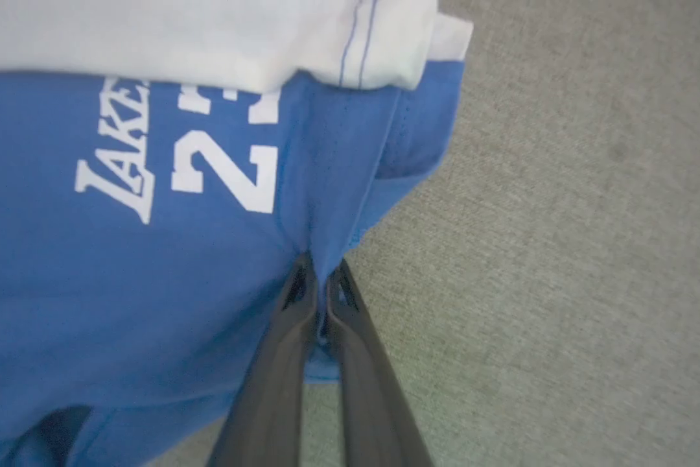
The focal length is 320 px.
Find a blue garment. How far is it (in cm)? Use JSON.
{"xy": [84, 300], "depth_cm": 9.3}
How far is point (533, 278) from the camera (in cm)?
10.3
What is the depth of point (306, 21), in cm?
9.0
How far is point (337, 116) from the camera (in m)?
0.092
